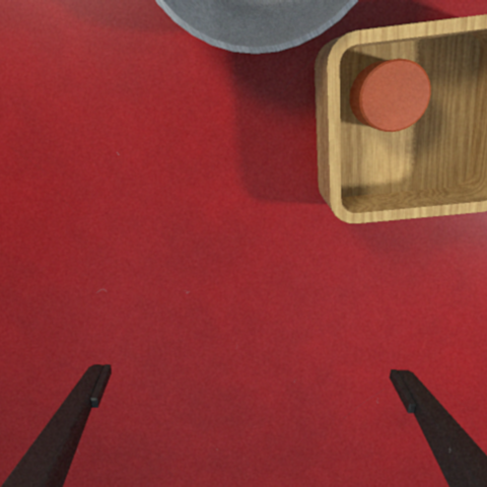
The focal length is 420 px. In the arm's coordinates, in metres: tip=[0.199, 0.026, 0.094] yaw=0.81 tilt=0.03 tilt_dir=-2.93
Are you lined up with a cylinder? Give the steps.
Cylinder: at (390, 94)
Where the gripper would land: (245, 229)
Error right in the picture ≈ 0.084 m
Error up in the picture ≈ 0.098 m
Picture right, in the arm's axes = (cos(yaw), sin(yaw)) = (cos(0.81), sin(0.81)) = (0.689, 0.724)
Picture up, in the arm's axes = (-sin(yaw), cos(yaw)) = (-0.724, 0.689)
Move = error right × picture right + error up × picture up = 0.084 × (0.689, 0.724) + 0.098 × (-0.724, 0.689) = (-0.013, 0.128) m
New position = tip + move = (0.199, 0.026) + (-0.013, 0.128) = (0.186, 0.154) m
Distance to move = √((-0.013)² + 0.128²) = 0.129 m
Lined up (within 0.02 m)? 0.129 ≥ 0.02, so no
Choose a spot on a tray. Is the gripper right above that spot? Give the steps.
Tray: at (449, 133)
Where the gripper would land: (245, 229)
Error right in the picture ≈ 0.137 m
Error up in the picture ≈ 0.072 m
Picture right, in the arm's axes = (cos(yaw), sin(yaw)) = (cos(0.81), sin(0.81)) = (0.689, 0.724)
Picture up, in the arm's axes = (-sin(yaw), cos(yaw)) = (-0.724, 0.689)
Move = error right × picture right + error up × picture up = 0.137 × (0.689, 0.724) + 0.072 × (-0.724, 0.689) = (0.042, 0.149) m
New position = tip + move = (0.199, 0.026) + (0.042, 0.149) = (0.241, 0.175) m
Distance to move = √(0.042² + 0.149²) = 0.155 m
Lined up (within 0.02 m)? 0.155 ≥ 0.02, so no
